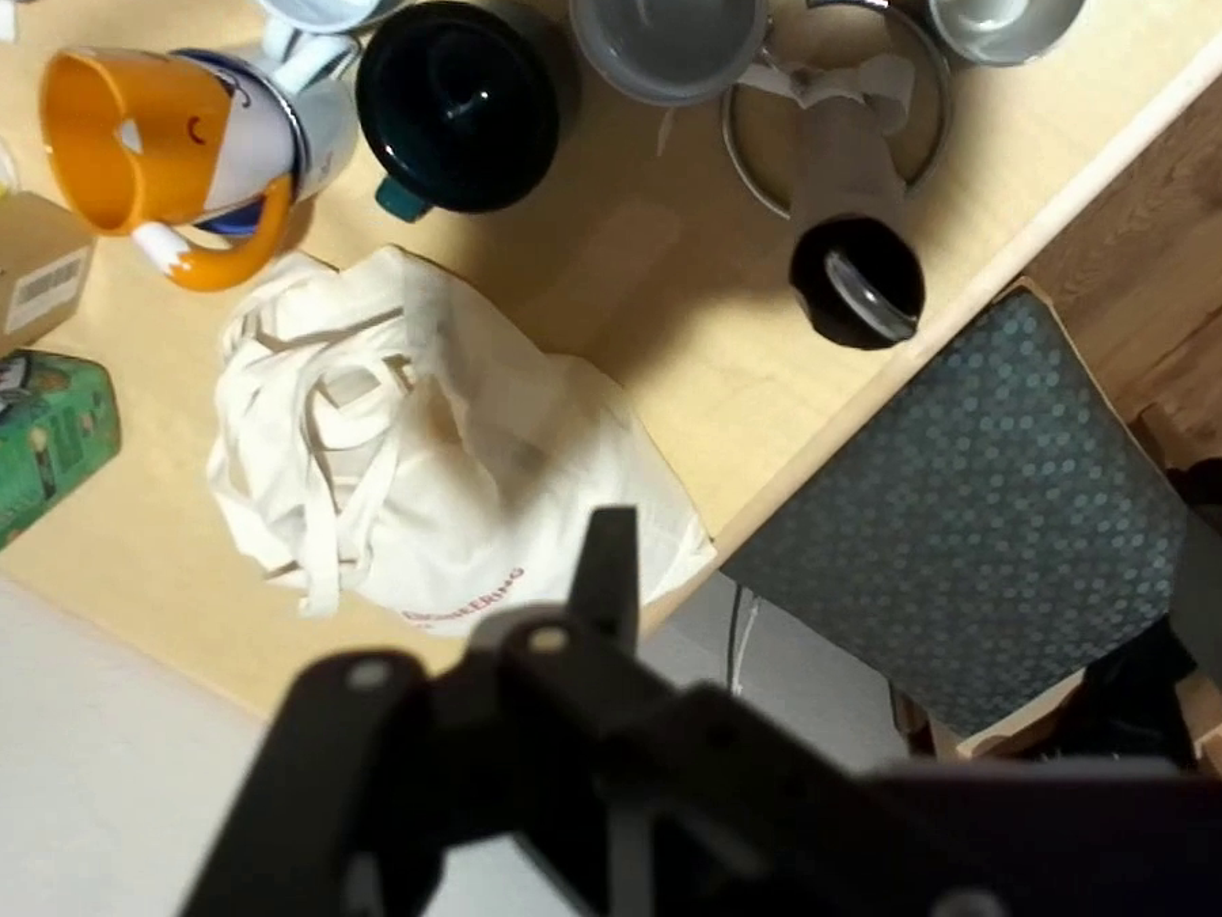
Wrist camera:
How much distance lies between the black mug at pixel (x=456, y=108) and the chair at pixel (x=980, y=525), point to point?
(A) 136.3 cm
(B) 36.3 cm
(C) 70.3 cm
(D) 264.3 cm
(C)
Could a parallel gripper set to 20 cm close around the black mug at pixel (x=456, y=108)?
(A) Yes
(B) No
(A)
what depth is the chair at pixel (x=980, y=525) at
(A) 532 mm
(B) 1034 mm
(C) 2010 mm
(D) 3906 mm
(B)
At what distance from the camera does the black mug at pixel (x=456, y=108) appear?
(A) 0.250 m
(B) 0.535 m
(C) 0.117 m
(B)
